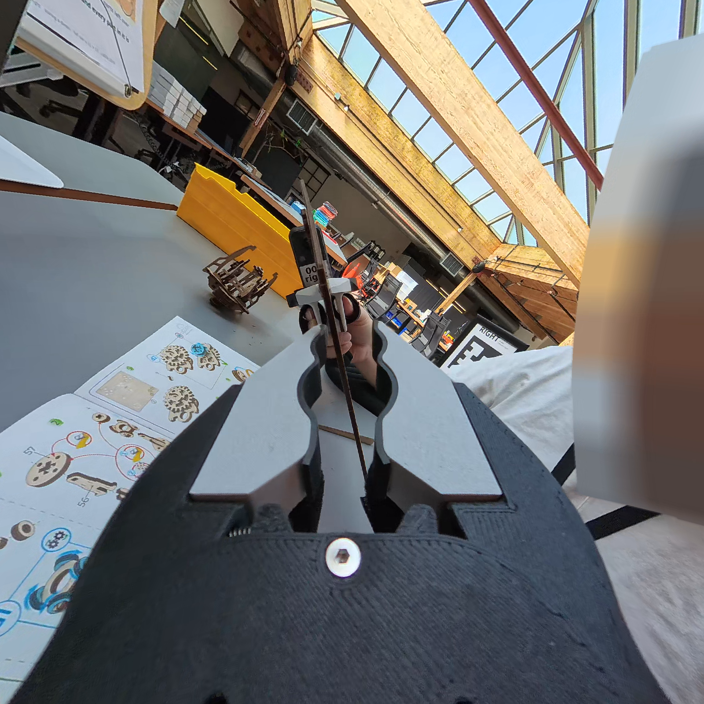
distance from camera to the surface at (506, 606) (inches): 1.8
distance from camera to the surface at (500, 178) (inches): 163.4
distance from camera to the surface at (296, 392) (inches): 3.6
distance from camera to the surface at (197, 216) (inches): 22.5
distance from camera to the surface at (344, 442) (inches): 13.9
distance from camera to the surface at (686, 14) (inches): 147.1
